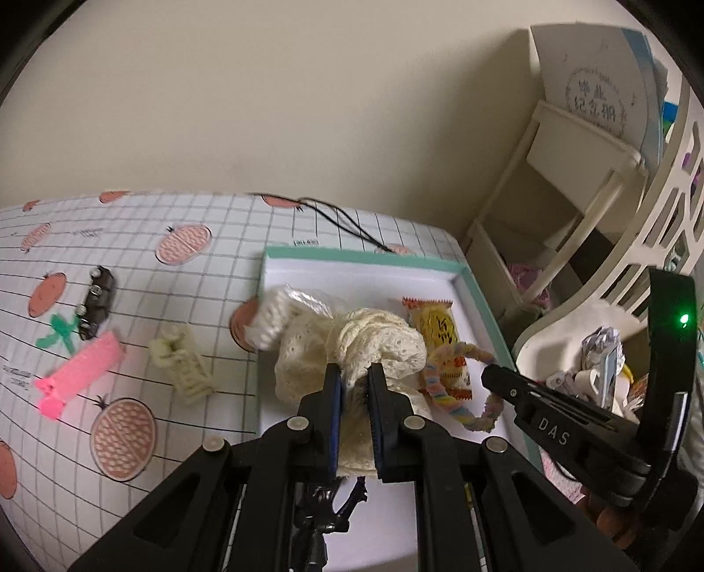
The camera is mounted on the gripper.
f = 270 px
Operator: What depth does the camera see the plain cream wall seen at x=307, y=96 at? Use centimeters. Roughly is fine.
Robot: Approximately 30 centimeters.
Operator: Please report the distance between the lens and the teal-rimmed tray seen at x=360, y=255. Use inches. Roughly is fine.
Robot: It's about 11 inches away.
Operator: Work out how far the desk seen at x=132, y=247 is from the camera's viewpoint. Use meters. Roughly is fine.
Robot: Somewhere near 0.23 meters.
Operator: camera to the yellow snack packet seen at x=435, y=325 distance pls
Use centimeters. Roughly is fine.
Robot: Its depth is about 23 centimeters.
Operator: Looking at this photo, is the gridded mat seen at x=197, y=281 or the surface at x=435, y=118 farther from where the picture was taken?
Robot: The surface at x=435, y=118 is the more distant one.
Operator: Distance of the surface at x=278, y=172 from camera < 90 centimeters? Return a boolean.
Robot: true
